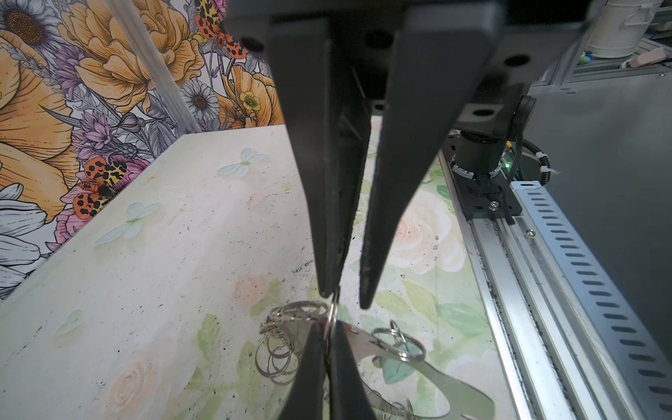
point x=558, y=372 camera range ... 213 mm
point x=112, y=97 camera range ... 582 mm
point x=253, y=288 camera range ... 317 mm
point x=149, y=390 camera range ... 254 mm
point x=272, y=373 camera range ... 244 mm
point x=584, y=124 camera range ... 427 mm
